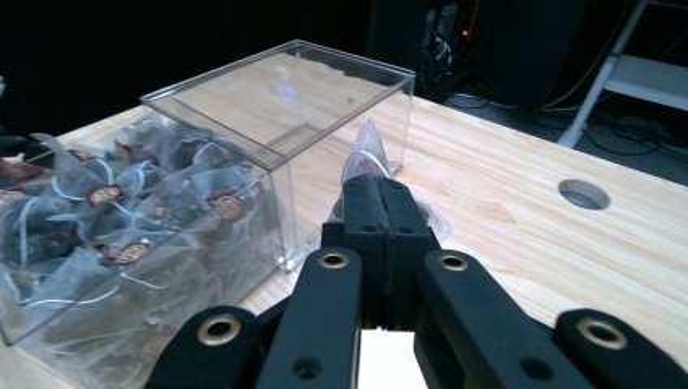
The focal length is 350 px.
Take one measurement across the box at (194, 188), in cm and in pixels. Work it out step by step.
Actual span ≈ 16.4 cm
Endpoints: (137, 114), (264, 278)
Span in the image = sqrt((264 - 137)^2 + (278 - 114)^2) = 207 px
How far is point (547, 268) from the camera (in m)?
0.298
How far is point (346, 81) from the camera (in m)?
0.381
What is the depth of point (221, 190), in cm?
22.7
